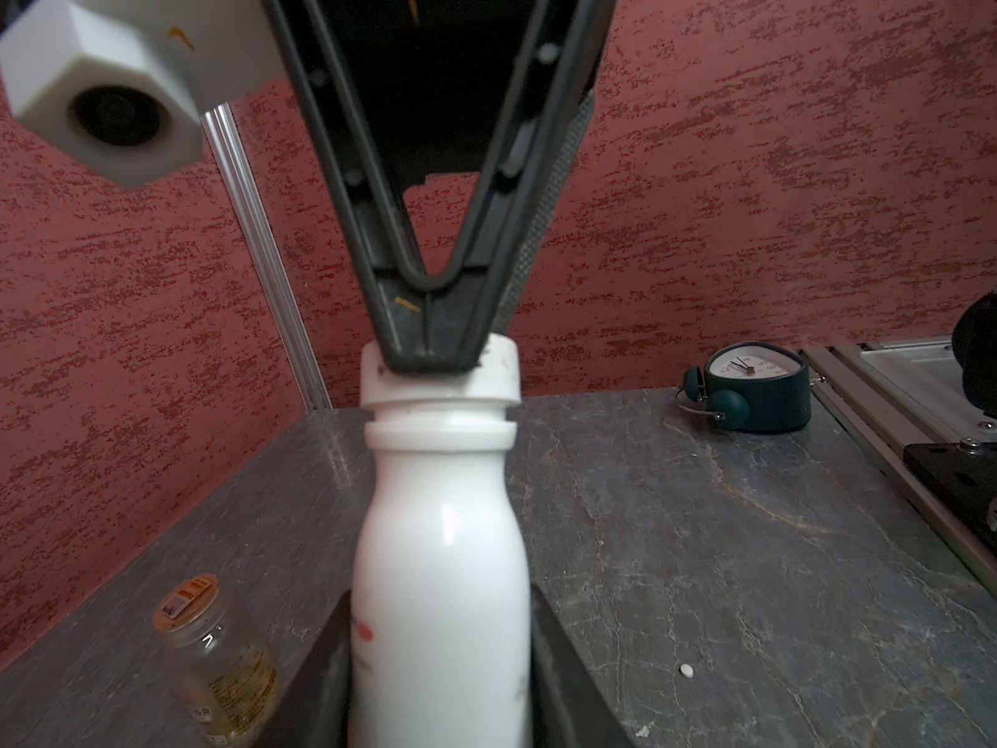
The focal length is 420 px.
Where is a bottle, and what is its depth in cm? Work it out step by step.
Position in the image: (438, 517)
Endpoints: (358, 541), (523, 541)
Apparent size = 523 − 358 = 165 px
True size ≈ 3.0 cm
Depth = focal length × true size / apparent size = 420 × 3.0 / 165 = 7.6 cm
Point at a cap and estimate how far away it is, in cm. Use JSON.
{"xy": [500, 380], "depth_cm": 7.5}
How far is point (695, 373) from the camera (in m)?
0.441
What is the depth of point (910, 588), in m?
0.252
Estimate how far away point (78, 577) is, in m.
0.452
